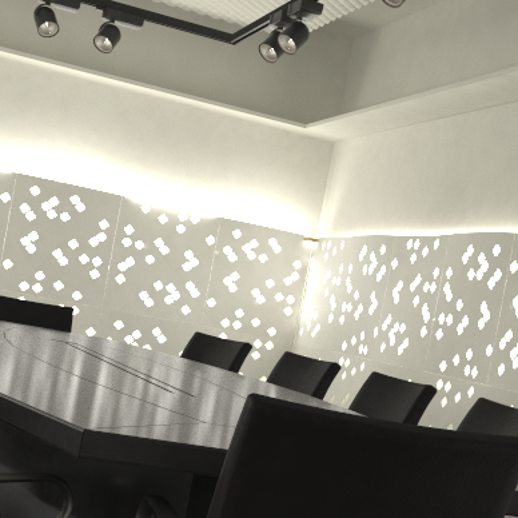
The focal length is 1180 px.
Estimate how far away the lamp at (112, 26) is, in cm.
519.0
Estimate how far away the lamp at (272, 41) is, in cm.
472.9
